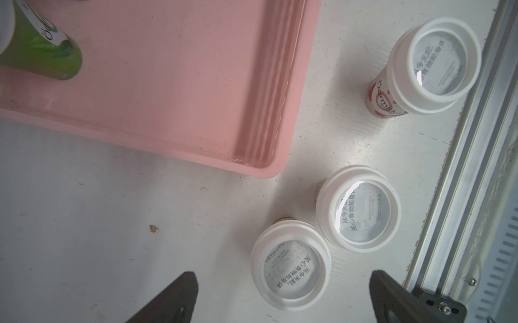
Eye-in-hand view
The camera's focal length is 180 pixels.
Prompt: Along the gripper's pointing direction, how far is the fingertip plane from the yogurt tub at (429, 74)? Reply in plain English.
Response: Roughly 10.7 cm.

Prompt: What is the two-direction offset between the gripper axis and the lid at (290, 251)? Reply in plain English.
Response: It's 1.5 cm right and 4.3 cm down in the gripper's frame.

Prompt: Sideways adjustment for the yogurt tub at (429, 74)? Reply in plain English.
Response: Just about 13.0 cm right.

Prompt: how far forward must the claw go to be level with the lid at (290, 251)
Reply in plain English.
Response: 5.0 cm along the approach axis.

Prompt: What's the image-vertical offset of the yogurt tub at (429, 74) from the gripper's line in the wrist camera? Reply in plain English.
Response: Offset is 8.8 cm up.

